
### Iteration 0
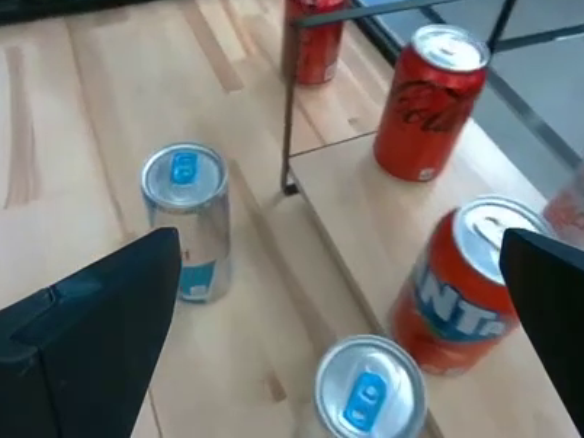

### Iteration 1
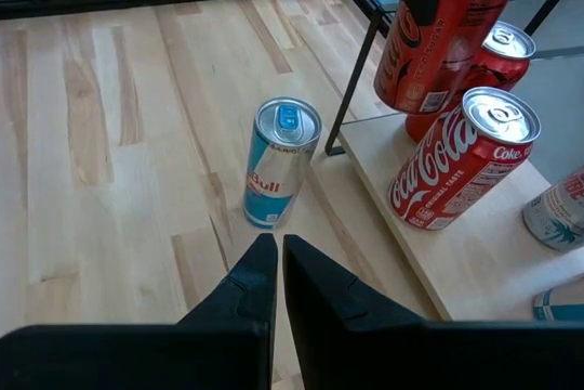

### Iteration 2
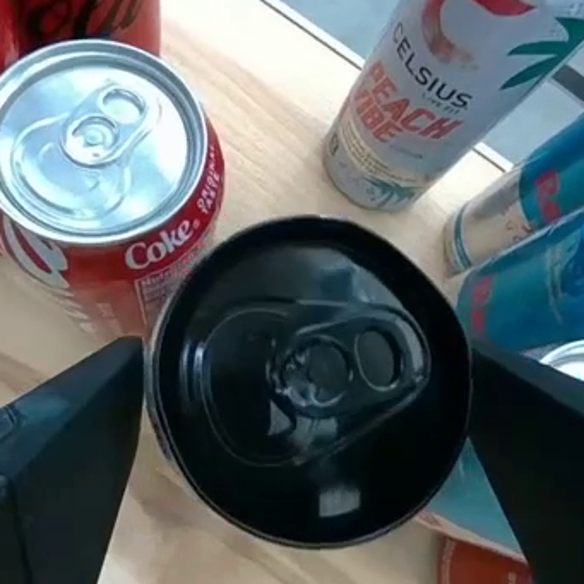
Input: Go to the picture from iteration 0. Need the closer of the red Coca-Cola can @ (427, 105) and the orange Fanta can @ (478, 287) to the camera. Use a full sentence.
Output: The red Coca-Cola can @ (427, 105) and the orange Fanta can @ (478, 287) differ in depth, and the closer of them is the orange Fanta can.
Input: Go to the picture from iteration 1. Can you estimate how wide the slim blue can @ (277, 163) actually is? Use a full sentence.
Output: The slim blue can @ (277, 163) is roughly 4.8 centimetres across.
